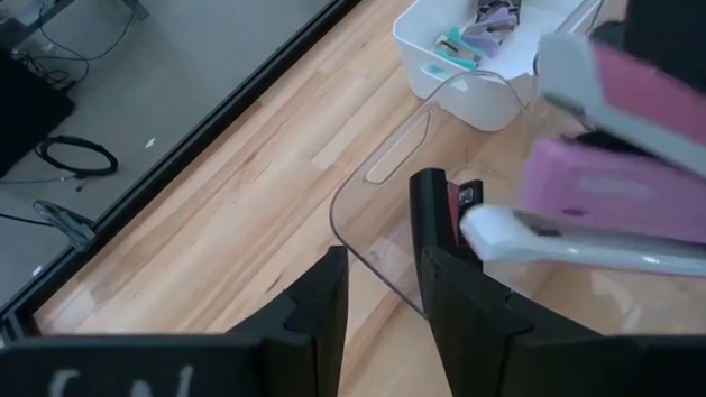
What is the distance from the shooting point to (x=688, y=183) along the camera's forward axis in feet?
0.406

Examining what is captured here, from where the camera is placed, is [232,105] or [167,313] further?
[232,105]

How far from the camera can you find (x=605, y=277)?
0.286 m

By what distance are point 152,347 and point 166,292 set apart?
1.291 feet

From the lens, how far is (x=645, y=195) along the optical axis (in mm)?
127

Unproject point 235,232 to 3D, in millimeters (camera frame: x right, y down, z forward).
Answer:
(-127, 37, 390)

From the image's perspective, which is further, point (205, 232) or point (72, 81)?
point (72, 81)

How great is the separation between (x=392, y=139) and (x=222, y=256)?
219 mm

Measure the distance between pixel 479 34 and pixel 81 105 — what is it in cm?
252.8

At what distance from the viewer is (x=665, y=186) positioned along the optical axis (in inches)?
4.92

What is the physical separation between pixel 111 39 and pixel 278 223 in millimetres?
2807

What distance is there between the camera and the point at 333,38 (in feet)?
1.626

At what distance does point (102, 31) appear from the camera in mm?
2517

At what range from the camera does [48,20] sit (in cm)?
261.0

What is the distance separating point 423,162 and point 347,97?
0.134 m

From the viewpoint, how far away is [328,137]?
41.9cm

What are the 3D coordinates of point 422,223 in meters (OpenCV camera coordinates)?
(0.055, 0.020, 0.289)

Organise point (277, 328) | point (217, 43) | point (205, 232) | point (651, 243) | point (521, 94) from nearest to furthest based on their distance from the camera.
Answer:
point (277, 328) → point (651, 243) → point (521, 94) → point (205, 232) → point (217, 43)

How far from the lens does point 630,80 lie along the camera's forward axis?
0.110m

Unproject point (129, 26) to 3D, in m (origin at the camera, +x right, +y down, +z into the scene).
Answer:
(-1.533, -1.181, 2.483)

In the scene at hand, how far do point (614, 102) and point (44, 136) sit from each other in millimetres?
2754

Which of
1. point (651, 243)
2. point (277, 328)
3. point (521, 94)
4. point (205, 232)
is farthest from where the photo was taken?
point (205, 232)
